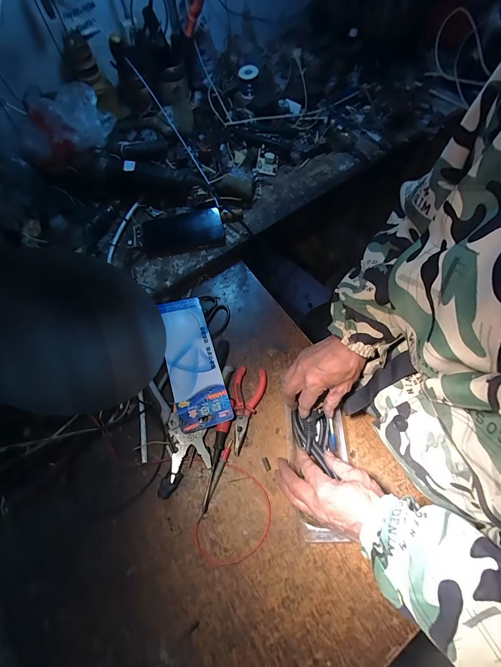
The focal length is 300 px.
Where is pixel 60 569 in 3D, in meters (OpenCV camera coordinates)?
(-0.266, 0.330, 0.425)

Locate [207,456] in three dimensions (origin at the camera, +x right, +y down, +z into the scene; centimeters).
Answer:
(-6.8, 19.4, 47.9)

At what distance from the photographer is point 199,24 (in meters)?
0.707

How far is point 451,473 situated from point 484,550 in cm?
6.7

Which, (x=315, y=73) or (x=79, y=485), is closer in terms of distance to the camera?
(x=79, y=485)

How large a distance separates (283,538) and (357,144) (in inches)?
34.31

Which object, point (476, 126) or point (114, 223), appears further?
point (114, 223)

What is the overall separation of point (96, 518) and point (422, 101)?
121.1 cm

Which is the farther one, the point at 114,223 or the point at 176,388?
the point at 114,223

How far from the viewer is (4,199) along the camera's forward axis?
0.569 metres

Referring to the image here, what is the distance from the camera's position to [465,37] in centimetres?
82.0

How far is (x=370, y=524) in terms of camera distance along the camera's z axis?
351mm

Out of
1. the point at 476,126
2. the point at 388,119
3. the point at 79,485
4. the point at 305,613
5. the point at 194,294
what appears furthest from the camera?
the point at 388,119

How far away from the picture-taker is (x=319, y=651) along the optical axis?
1.283ft

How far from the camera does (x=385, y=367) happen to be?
397 millimetres

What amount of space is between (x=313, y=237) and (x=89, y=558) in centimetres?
127.2

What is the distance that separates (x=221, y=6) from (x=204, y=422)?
0.971m

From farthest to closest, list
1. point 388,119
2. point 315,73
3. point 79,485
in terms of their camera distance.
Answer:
point 315,73 → point 388,119 → point 79,485

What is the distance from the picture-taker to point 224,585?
420mm

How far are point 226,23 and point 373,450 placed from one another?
1.048m

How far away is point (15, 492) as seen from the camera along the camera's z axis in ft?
1.506

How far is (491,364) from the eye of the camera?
0.179 m

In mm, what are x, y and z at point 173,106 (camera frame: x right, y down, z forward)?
(-191, -563, 755)
